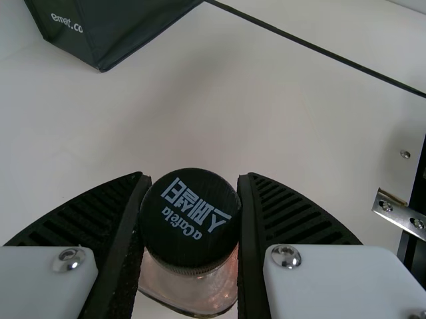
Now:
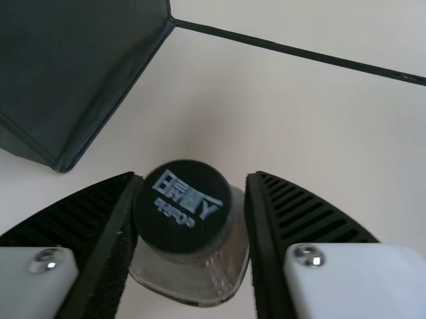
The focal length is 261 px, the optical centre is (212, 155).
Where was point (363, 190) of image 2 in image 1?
[310, 127]
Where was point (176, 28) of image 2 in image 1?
[204, 2]
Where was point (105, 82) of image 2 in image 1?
[145, 18]
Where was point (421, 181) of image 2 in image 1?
[352, 132]
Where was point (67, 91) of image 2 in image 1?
[120, 12]
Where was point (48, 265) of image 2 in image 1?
on the gripper
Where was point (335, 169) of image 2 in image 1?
[294, 112]
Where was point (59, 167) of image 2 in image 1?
[99, 66]
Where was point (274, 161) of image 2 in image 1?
[251, 97]
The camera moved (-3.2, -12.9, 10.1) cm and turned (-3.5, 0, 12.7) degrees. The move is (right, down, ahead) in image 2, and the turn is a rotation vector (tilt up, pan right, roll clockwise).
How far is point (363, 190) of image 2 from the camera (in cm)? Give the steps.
In image 1: (310, 127)
Lens distortion: small
Corrected for the turn = (310, 127) rotated by (3.5, 0, -12.7) degrees = (301, 90)
Parallax in y = 90 - 190 = -100 px
Pixels from centre = 90 - 155 = -65 px
Depth = (focal length * move down - pixels from centre * move ahead) / parallax = (261 * (-12.9) - (-65) * 10.1) / (-100) = (-3366.9 - (-656.5)) / (-100) = -2710.4 / (-100) = 27.1 cm
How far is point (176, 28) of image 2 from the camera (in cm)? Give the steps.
In image 1: (204, 2)
Lens distortion: small
Corrected for the turn = (204, 2) rotated by (3.5, 0, -12.7) degrees = (167, -14)
Parallax in y = -14 - 28 = -42 px
Pixels from centre = -14 - 155 = -169 px
Depth = (focal length * move down - pixels from centre * move ahead) / parallax = (261 * (-12.9) - (-169) * 10.1) / (-42) = (-3366.9 - (-1706.9)) / (-42) = -1660 / (-42) = 39.5 cm
